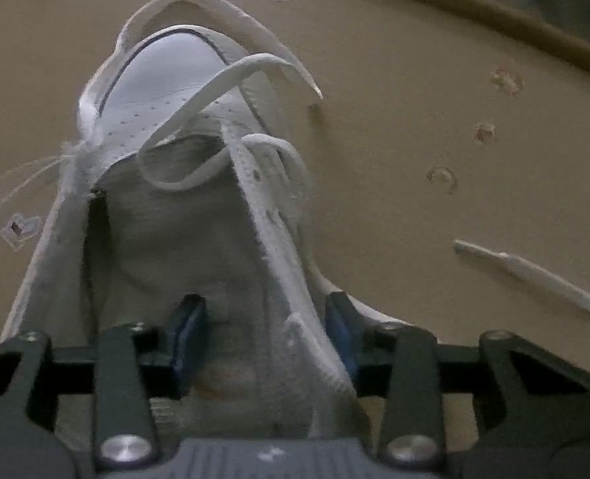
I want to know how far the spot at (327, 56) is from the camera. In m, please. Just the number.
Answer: 0.238
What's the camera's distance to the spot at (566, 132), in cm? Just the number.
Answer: 22.4
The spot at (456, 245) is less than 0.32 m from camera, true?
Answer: Yes.
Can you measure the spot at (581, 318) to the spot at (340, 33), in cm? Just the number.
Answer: 18.7
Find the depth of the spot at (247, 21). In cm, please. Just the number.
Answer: 24.3
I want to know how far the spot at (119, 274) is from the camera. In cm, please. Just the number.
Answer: 12.9
